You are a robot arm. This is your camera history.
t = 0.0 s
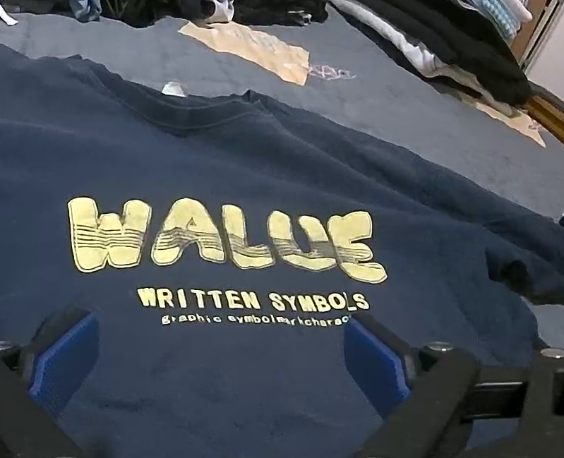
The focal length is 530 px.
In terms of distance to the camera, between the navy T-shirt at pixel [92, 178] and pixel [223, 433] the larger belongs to the navy T-shirt at pixel [92, 178].
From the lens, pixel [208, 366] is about 0.257 m away.
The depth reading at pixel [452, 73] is 0.932 m.
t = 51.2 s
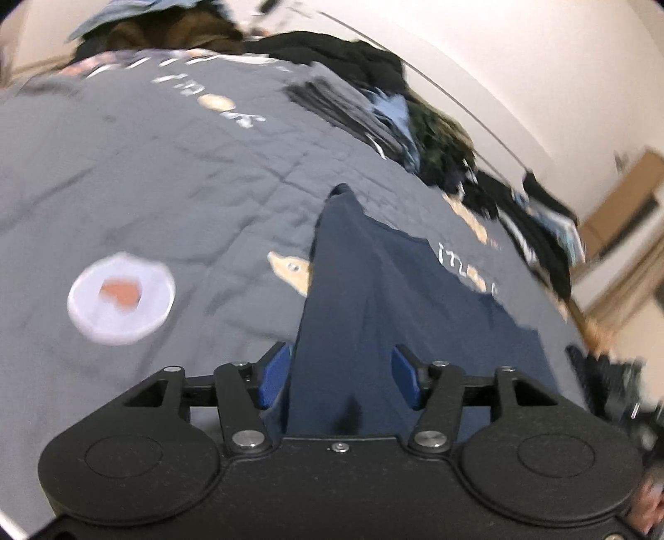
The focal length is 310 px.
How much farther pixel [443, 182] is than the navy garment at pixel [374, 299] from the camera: 0.588 m.
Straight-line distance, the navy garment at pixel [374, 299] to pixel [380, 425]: 0.122 m.
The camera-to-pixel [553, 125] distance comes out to 1.448 m.
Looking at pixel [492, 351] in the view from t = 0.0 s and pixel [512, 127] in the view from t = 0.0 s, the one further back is pixel [512, 127] in the view from t = 0.0 s.
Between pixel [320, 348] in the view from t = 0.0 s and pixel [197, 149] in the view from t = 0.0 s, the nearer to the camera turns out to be pixel [320, 348] in the view from t = 0.0 s.
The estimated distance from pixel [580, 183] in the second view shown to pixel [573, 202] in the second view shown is 0.151 m.
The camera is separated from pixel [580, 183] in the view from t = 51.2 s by 1.611 m.
